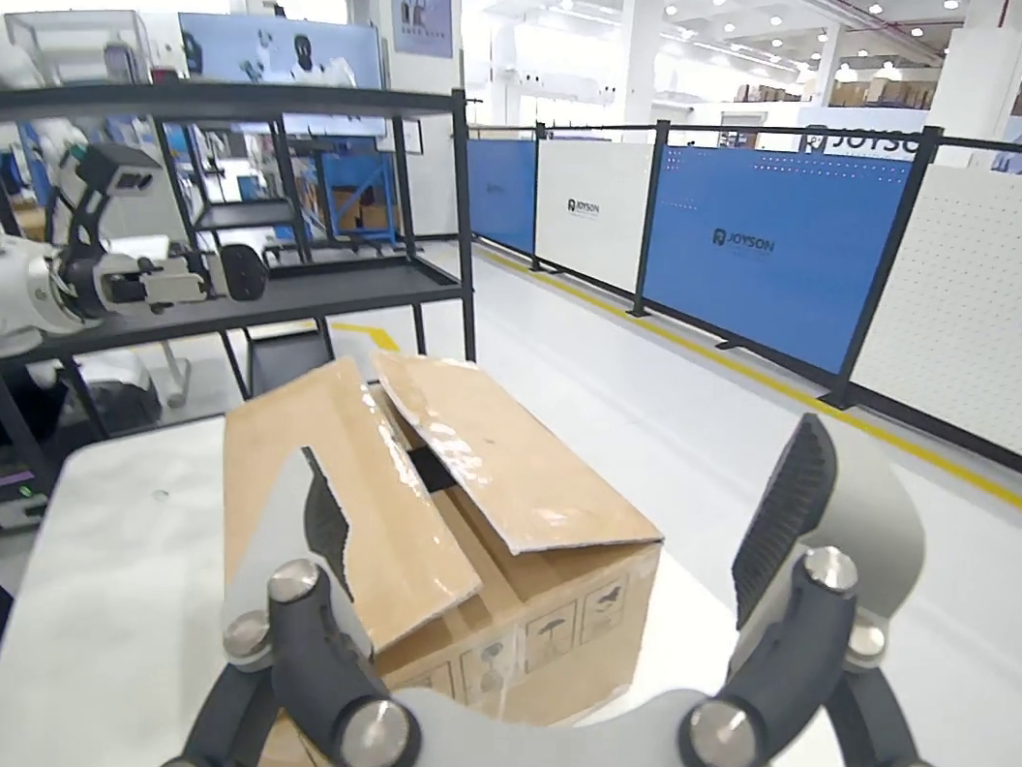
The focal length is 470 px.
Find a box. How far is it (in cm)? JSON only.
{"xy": [494, 623], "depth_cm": 24.8}
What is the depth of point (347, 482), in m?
0.300
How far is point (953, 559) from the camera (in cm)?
136.0
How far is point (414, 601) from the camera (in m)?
0.226
